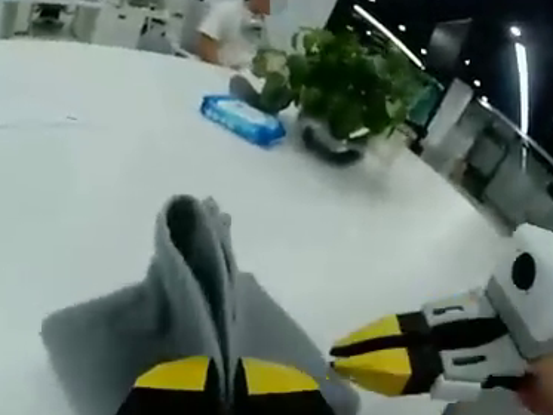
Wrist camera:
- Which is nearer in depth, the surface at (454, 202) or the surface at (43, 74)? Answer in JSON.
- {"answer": "surface at (43, 74)"}
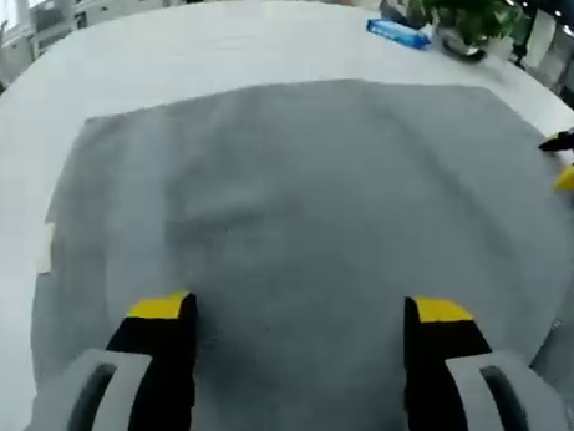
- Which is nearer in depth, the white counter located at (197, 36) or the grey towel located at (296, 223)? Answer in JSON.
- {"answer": "grey towel"}
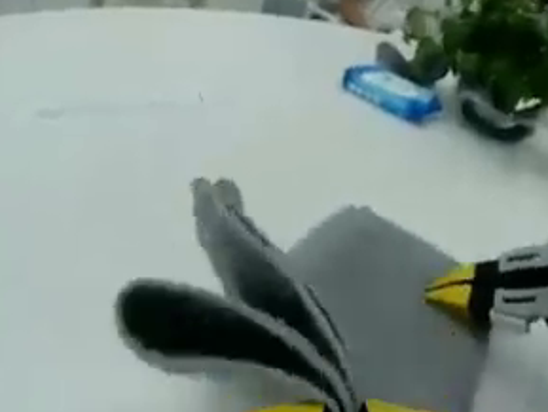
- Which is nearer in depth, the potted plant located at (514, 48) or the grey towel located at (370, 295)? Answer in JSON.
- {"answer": "grey towel"}
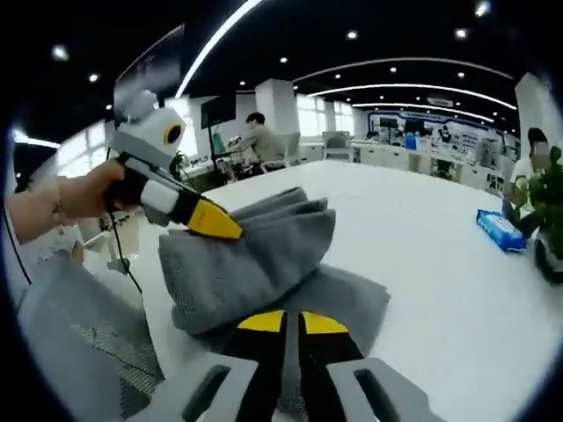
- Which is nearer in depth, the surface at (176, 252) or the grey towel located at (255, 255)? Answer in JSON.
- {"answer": "surface at (176, 252)"}
